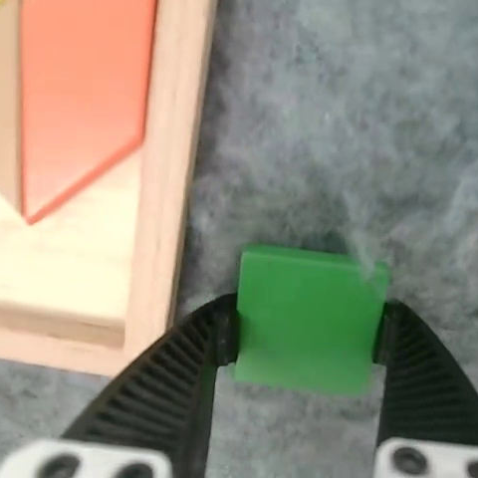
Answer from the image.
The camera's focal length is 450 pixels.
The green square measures 0.03 metres across.
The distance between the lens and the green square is 0.11 metres.
